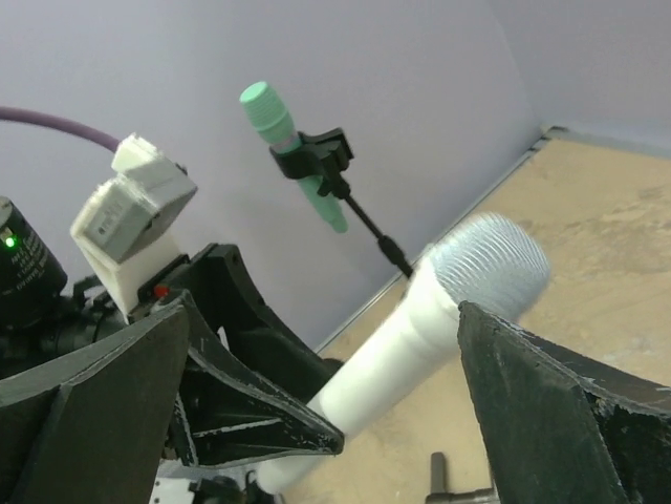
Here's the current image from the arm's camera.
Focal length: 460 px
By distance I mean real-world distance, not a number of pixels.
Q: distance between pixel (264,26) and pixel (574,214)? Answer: 50.8 centimetres.
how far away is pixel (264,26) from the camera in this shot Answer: 62.3 centimetres.
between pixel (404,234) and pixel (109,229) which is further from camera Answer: Pixel (404,234).
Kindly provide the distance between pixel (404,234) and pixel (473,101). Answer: 25.7 centimetres.
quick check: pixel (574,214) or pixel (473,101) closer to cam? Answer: Pixel (574,214).
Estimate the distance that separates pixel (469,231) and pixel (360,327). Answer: 60.4 centimetres.
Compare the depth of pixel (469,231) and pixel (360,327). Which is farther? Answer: Pixel (360,327).
